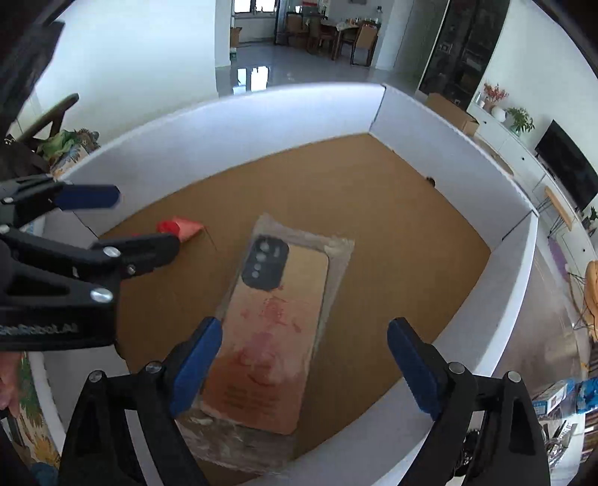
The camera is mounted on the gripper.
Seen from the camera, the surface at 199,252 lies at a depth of 20 cm.
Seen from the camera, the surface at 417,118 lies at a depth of 27 cm.
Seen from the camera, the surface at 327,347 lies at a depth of 17 cm.
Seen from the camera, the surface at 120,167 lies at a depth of 15 cm.
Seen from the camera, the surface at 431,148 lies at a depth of 28 cm.
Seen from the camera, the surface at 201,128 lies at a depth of 19 cm.
